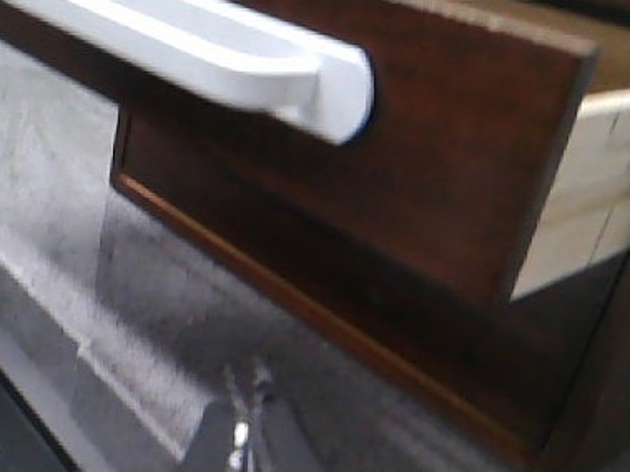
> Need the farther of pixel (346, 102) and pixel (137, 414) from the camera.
pixel (137, 414)
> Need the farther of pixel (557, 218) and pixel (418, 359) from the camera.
pixel (418, 359)
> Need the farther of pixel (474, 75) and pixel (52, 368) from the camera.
pixel (52, 368)
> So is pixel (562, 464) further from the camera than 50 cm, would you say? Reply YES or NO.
NO.
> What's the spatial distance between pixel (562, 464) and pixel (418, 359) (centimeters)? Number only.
7.8
